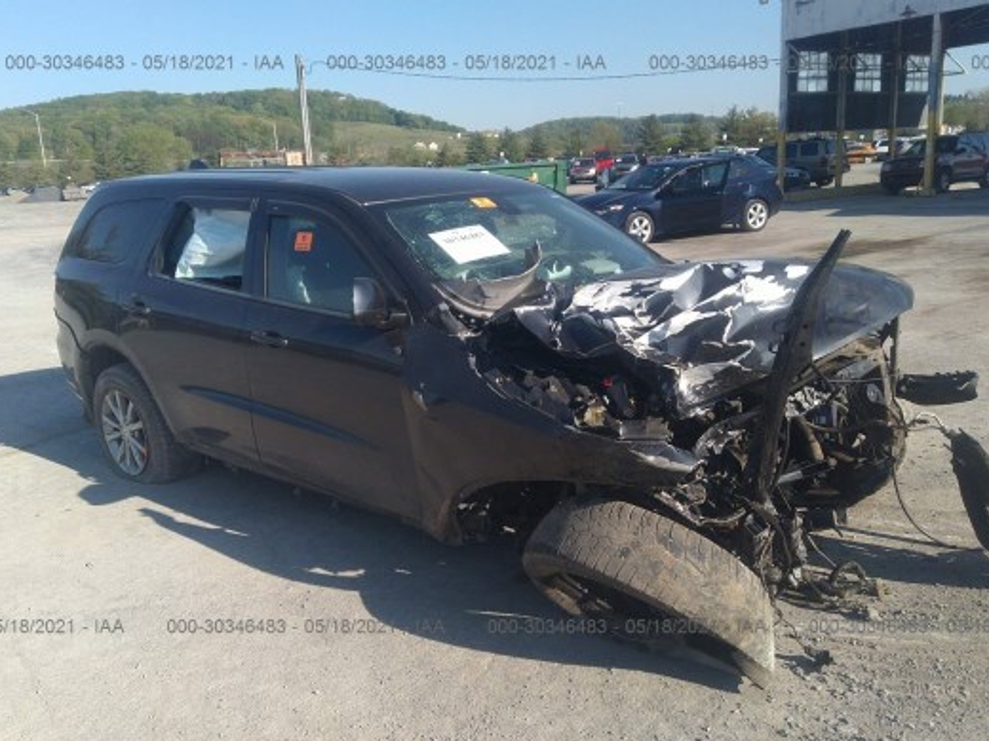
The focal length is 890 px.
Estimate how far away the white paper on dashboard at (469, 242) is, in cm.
407.4
